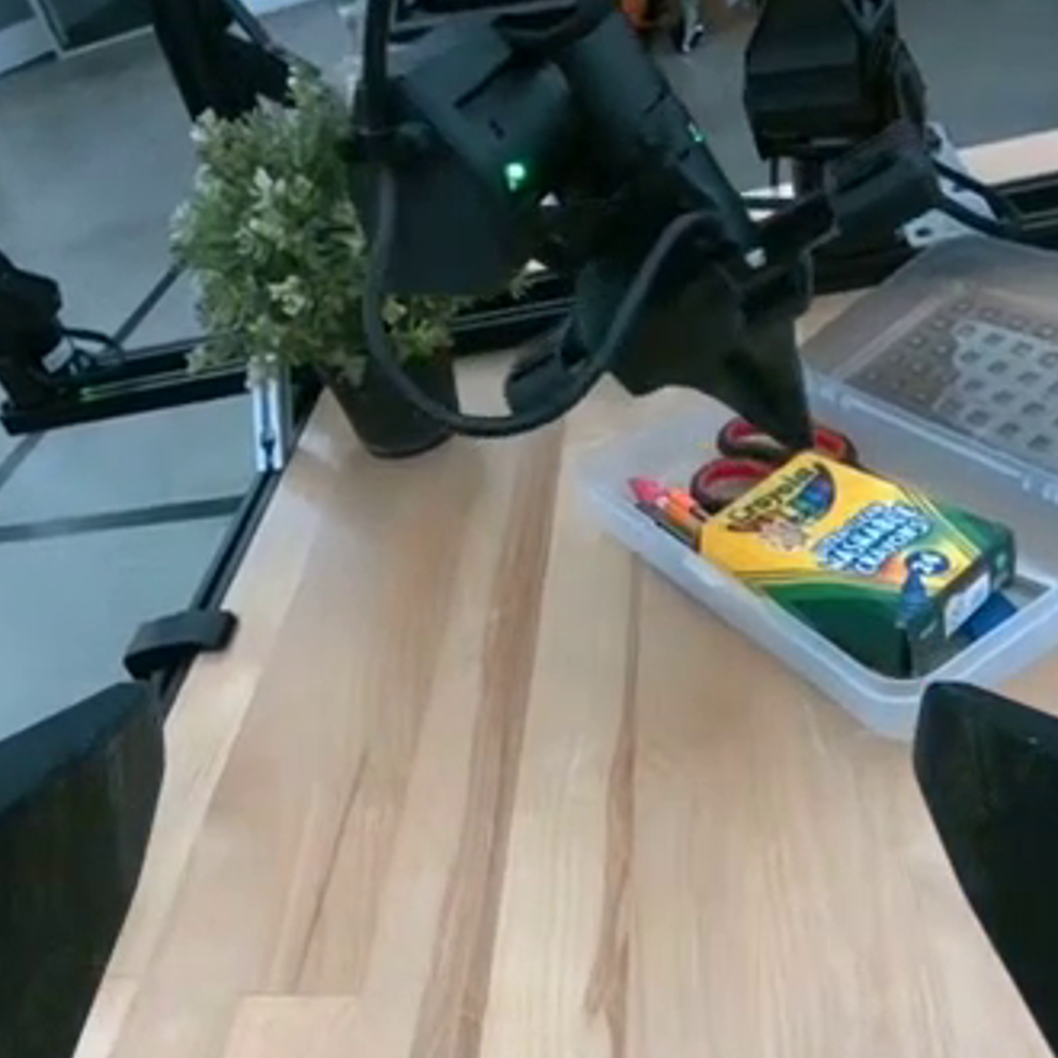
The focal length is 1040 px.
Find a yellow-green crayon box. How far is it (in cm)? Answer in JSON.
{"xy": [870, 556], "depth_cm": 39.8}
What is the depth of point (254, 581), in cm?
57.6
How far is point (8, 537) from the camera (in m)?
2.364
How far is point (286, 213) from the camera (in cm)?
50.6
